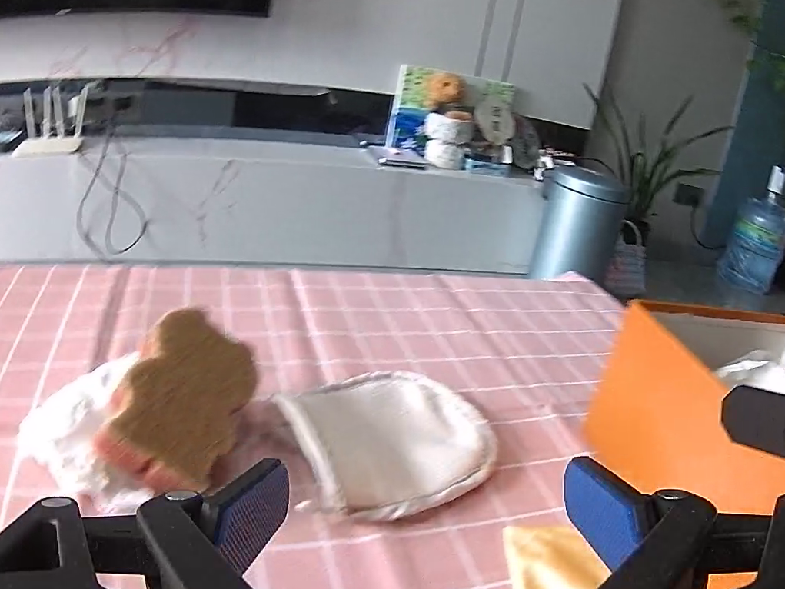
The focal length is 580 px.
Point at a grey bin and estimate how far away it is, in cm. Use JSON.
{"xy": [587, 204], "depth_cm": 153.4}
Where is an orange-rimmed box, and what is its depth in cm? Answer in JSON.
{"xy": [655, 413], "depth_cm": 34.5}
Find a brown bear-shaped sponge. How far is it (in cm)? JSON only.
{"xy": [177, 402], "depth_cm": 29.2}
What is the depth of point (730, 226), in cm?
233.8
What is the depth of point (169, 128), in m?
1.476
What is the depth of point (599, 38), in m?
1.738
